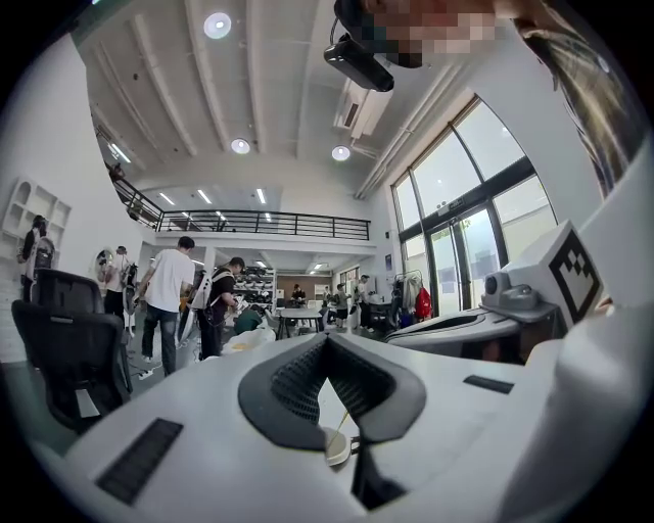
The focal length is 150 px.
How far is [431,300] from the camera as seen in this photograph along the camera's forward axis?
292.6 centimetres

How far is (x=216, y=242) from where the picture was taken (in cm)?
395.7

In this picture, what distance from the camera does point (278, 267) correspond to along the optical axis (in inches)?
232.48

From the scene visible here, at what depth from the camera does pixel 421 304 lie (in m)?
2.733

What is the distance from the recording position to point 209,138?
378.9cm

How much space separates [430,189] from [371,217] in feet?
7.602

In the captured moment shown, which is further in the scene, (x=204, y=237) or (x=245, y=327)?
(x=204, y=237)

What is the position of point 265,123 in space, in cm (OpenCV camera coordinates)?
(-186.7, -421.1, 363.7)

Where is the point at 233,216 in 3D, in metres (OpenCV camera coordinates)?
(-3.135, -1.485, 4.684)

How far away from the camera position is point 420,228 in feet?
11.271

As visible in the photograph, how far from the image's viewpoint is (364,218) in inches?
211.53

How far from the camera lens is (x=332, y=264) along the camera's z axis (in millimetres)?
5859

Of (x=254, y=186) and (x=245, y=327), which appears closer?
(x=245, y=327)

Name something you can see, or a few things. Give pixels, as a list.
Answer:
- dark chair [66,351]

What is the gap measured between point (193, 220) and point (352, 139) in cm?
590.9

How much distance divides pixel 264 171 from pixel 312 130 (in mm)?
2153

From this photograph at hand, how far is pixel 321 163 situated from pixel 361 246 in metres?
3.368

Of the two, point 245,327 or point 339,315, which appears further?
point 339,315
